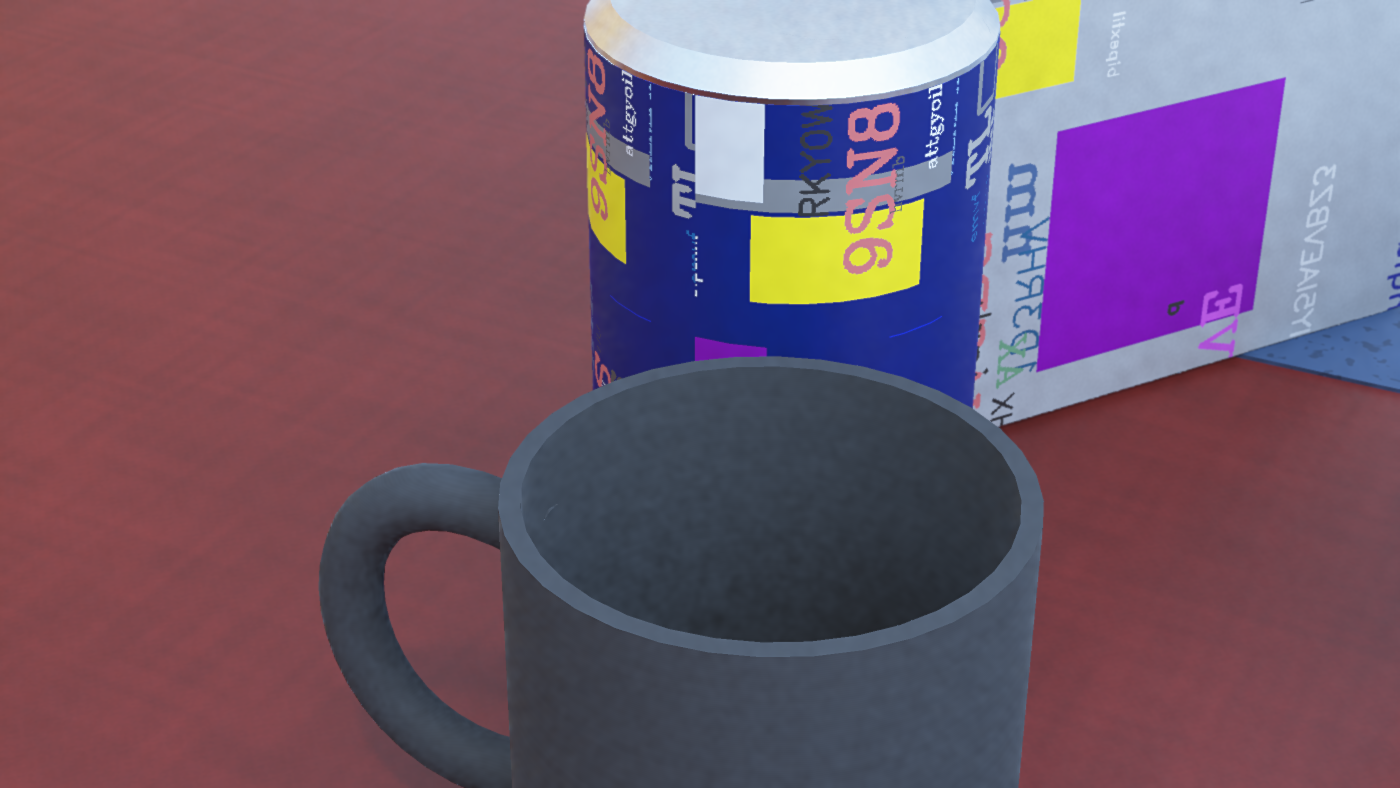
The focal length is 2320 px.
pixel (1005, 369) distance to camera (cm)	47.8
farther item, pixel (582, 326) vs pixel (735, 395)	pixel (582, 326)
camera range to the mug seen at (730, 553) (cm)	36.1
